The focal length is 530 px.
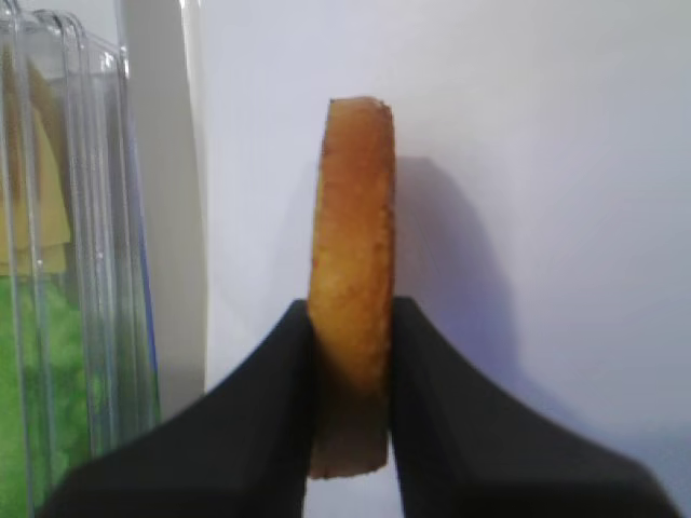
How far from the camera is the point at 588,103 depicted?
165mm

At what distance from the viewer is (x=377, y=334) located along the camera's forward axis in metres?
0.101

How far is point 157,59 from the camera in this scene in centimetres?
19.7

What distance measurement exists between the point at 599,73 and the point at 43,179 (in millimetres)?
178

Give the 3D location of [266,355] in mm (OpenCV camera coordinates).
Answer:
(-14, 21, 91)

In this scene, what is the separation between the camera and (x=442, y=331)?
0.185 meters

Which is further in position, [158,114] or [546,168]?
[158,114]

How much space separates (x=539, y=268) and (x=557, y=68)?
0.063 meters

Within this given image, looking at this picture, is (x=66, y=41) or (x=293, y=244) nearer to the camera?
(x=66, y=41)

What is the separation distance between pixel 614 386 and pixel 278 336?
0.125 meters

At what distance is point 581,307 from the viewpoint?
17.1 cm

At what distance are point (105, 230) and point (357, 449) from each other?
12.8 cm

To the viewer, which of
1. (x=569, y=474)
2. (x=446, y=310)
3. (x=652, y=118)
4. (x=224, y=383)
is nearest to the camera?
(x=569, y=474)

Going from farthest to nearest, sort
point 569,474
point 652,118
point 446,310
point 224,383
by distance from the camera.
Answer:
1. point 446,310
2. point 652,118
3. point 224,383
4. point 569,474

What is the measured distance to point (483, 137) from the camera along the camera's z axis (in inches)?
6.92

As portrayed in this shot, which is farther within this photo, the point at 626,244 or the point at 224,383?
the point at 626,244

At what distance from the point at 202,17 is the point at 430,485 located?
0.628 feet

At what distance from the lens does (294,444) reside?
81 mm

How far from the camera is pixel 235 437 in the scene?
2.55 inches

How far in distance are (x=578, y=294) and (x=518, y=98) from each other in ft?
0.215

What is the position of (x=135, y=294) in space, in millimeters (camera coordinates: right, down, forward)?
(-78, 22, 196)

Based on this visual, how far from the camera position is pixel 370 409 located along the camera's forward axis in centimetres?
10.4

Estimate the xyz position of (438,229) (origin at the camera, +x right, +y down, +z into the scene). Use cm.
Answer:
(3.2, -0.2, 18.2)
